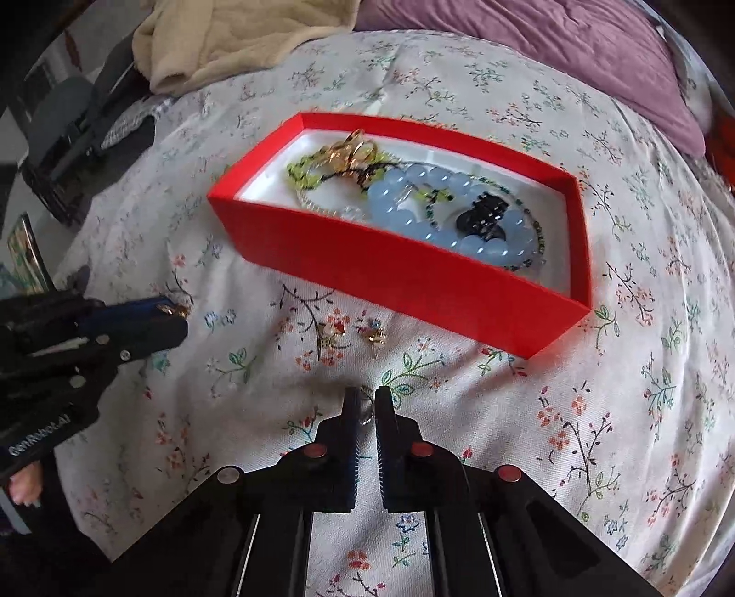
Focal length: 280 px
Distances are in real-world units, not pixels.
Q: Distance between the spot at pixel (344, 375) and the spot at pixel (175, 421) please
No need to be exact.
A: 4 inches
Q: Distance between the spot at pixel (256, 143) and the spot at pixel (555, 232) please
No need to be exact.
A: 10 inches
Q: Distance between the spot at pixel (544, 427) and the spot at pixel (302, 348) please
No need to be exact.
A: 5 inches
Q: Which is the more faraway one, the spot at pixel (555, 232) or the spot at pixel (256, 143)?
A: The spot at pixel (256, 143)
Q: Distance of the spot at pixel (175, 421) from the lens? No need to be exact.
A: 5 inches
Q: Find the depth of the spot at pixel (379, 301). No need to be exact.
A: 6 inches
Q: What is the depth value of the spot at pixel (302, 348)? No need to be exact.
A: 6 inches
